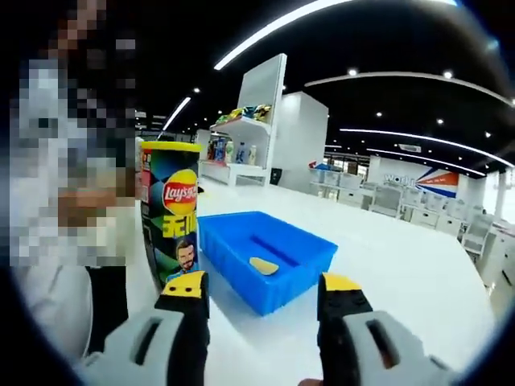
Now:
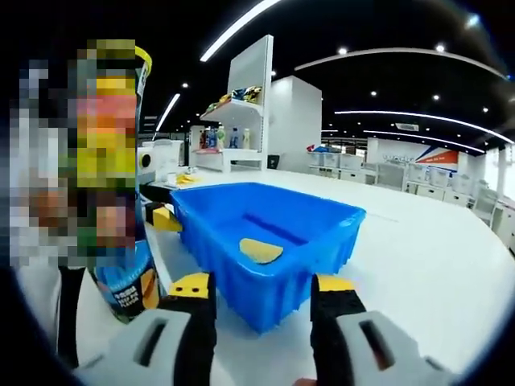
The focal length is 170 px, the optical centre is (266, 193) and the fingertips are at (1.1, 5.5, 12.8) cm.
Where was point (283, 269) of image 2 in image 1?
[280, 280]
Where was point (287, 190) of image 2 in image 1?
[285, 223]
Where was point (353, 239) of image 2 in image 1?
[328, 266]
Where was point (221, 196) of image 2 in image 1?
[235, 223]
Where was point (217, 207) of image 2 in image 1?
[232, 230]
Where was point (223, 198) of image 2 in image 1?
[236, 224]
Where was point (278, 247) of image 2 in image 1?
[275, 264]
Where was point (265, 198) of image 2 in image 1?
[268, 226]
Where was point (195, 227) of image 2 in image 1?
[215, 242]
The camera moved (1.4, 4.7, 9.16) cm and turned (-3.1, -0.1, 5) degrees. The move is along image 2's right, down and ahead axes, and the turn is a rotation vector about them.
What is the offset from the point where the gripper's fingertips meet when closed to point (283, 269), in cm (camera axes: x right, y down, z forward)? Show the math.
Match in image 1: (280, 280)
Lens distortion: small
Without the rotation = (280, 280) rotated by (3.1, 0.1, -5) degrees = (287, 267)
Parallax in x = 287 - 283 = 4 px, too small to triangulate
Estimated depth ≈ 8.3 cm
Right of the camera ≈ 0.9 cm
Down from the camera ≈ 4.0 cm
Offset = (right, down, depth) - fingertips = (0.9, 4.0, 8.3) - (1.1, 5.5, 12.8) = (-0.2, -1.5, -4.5) cm
Would the fingertips close on that exact spot? maybe
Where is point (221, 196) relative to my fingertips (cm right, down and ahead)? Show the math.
Match in image 1: (235, 223)
Lens distortion: too large to triangulate
Estimated depth ≈ 29.0 cm
Right of the camera ≈ -7.9 cm
Down from the camera ≈ 0.6 cm
Offset = (right, down, depth) - fingertips = (-7.9, 0.6, 29.0) - (1.1, 5.5, 12.8) = (-9.0, -4.9, 16.2) cm
Would the fingertips close on that exact spot? no
